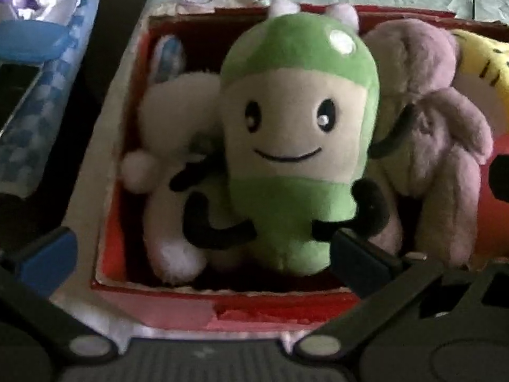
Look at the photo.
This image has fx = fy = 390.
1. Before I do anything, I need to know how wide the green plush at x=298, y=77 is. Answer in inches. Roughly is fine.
Something like 3 inches.
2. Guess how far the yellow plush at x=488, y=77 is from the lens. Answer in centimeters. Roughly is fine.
It's roughly 20 centimeters from the lens.
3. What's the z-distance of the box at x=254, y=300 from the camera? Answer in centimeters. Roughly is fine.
Somewhere near 16 centimeters.
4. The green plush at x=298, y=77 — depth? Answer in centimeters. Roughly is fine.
16 centimeters or so.
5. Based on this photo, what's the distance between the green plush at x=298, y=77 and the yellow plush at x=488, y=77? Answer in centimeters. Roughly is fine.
Roughly 14 centimeters in a straight line.
